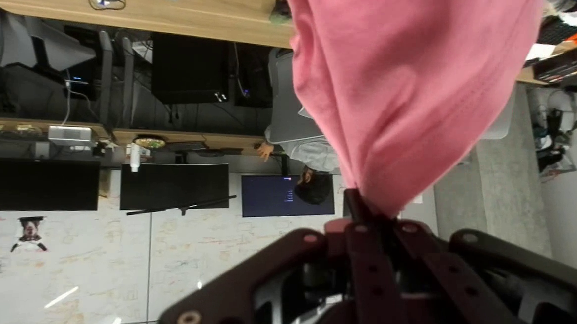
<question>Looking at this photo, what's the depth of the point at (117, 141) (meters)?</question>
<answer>2.83 meters</answer>
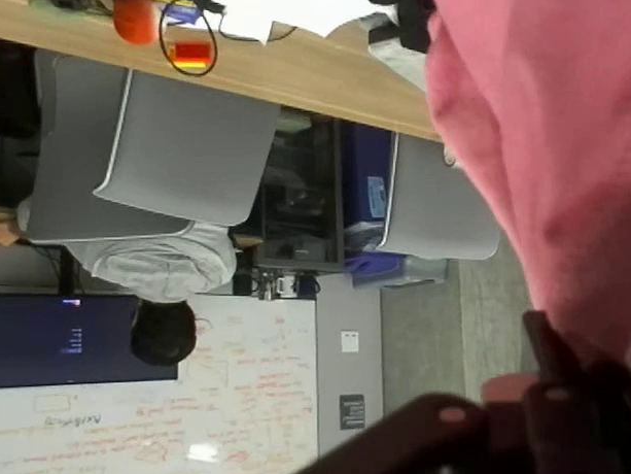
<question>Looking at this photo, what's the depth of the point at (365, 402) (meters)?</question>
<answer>4.14 meters</answer>
